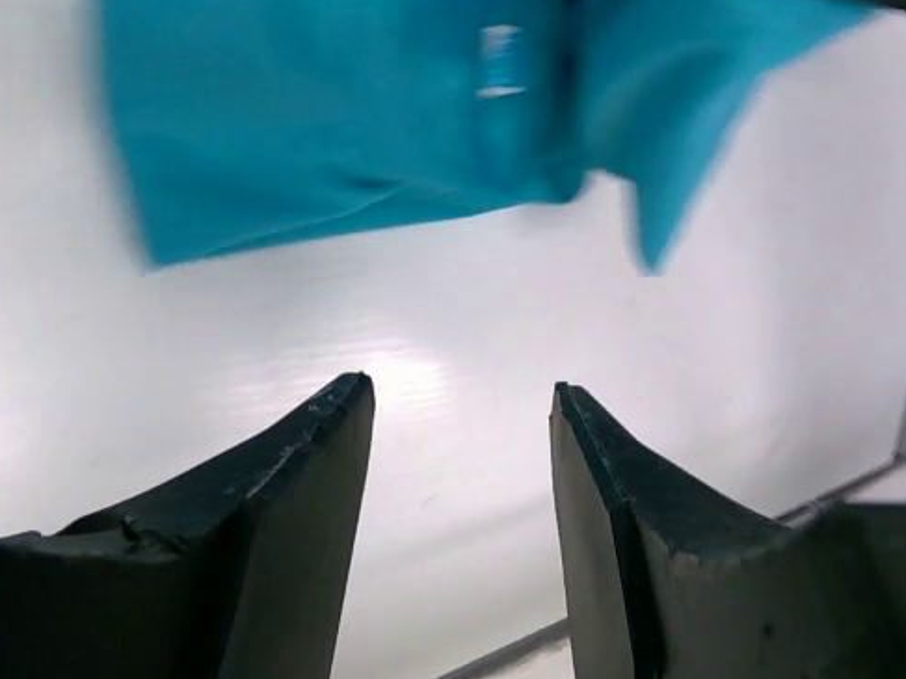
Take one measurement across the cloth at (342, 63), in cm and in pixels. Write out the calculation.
Real size ≈ 18.6 cm
Edge pixels: (103, 63), (782, 63)
Size in pixels = 782 - 103 = 679 px
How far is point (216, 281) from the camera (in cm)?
25.8
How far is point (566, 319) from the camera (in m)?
0.372
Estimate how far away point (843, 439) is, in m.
0.626
